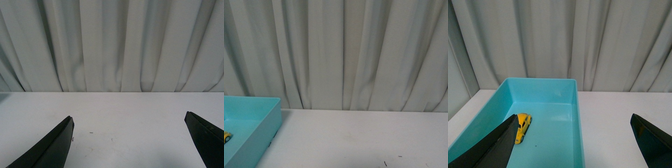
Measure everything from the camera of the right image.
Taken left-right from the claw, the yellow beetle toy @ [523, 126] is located 105 mm to the left.
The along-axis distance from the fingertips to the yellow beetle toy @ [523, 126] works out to 186 mm.
